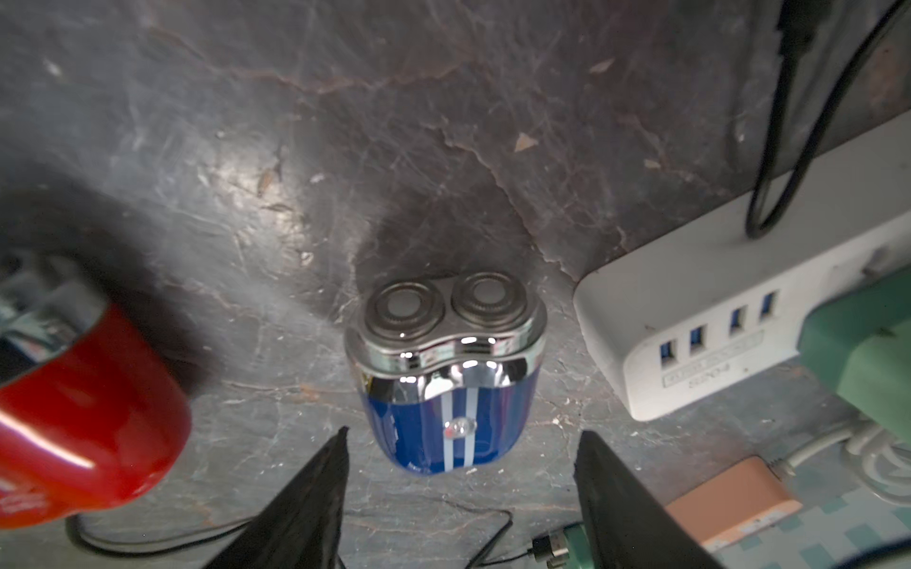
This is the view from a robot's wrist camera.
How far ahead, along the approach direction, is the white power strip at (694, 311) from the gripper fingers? 14 millimeters.
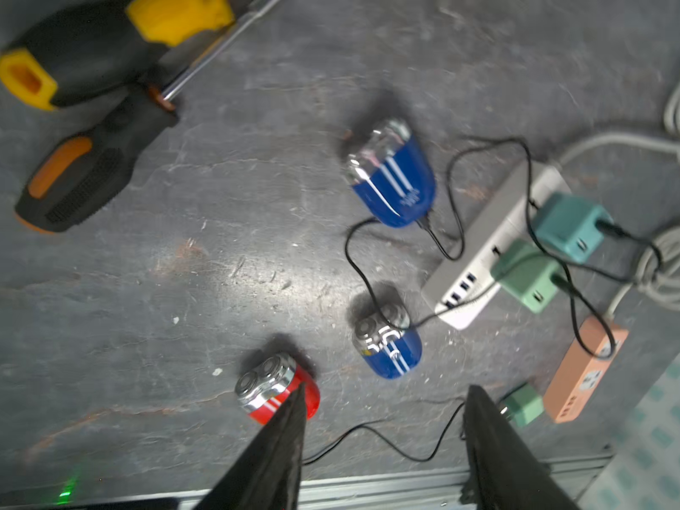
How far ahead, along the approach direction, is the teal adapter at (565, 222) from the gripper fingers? 147 millimeters.
